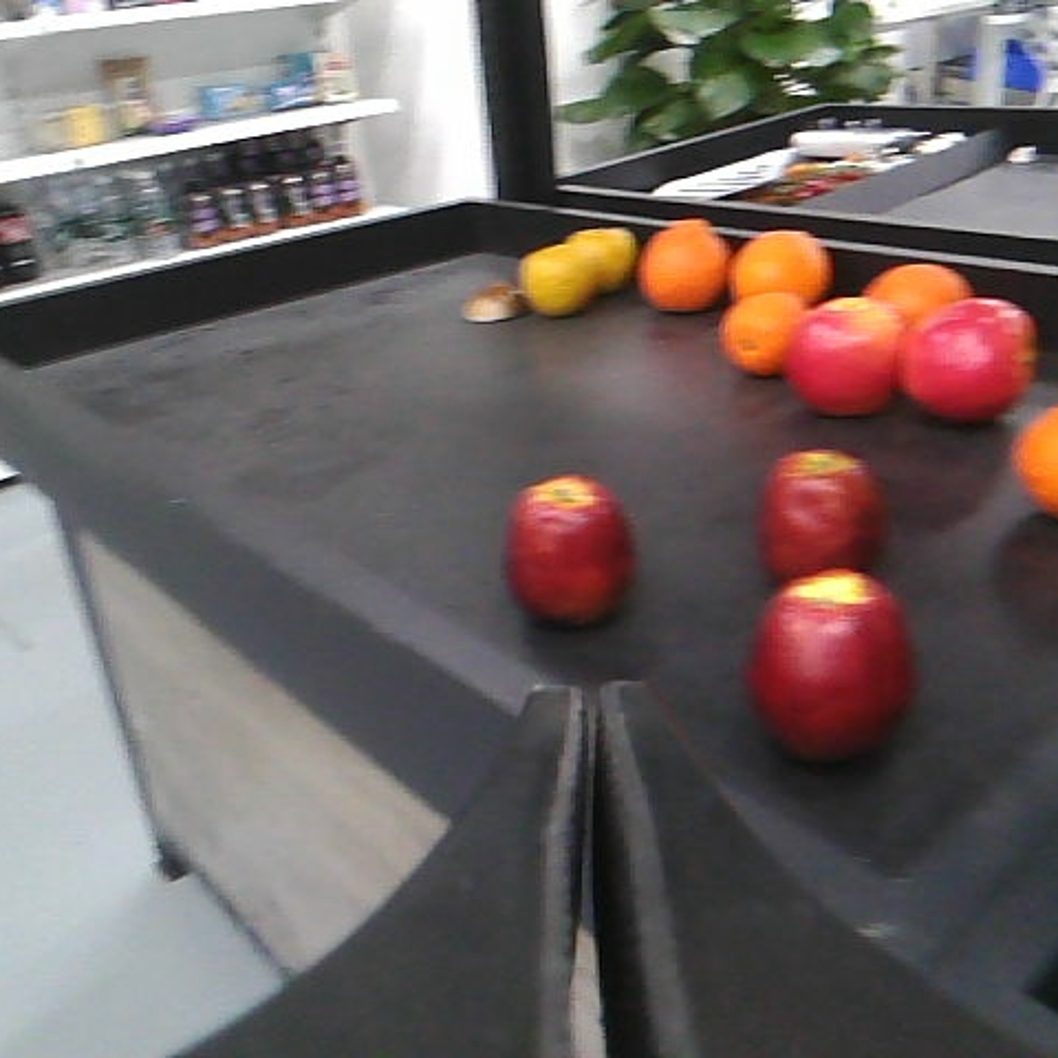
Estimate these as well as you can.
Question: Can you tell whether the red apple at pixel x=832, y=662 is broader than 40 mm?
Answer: Yes.

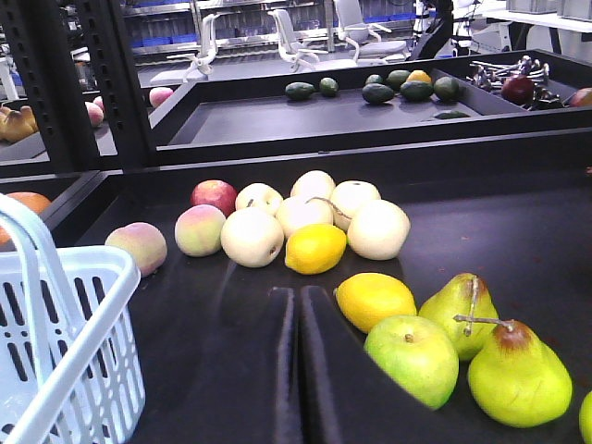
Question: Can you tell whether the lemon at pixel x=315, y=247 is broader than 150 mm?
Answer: No.

